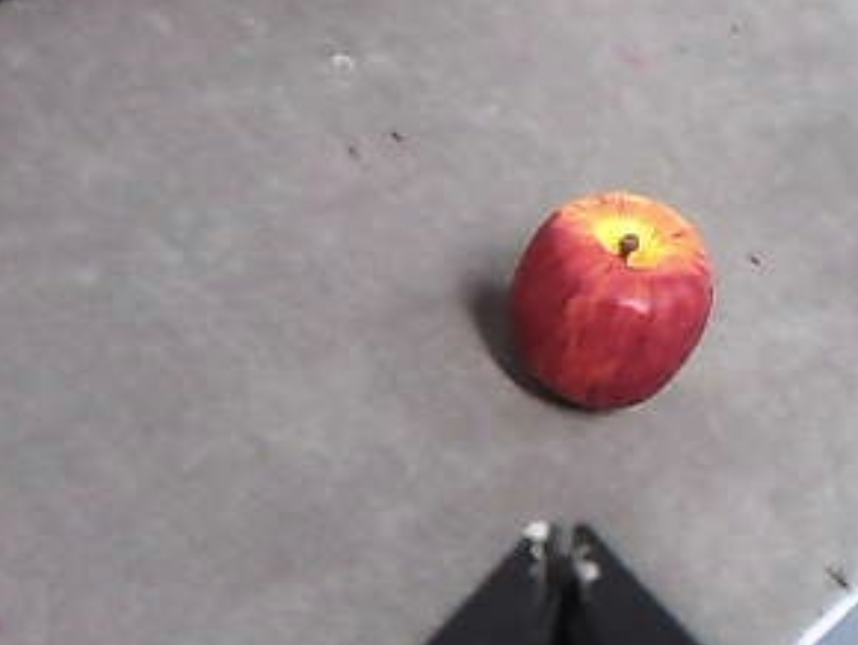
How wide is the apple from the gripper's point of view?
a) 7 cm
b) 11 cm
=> a)
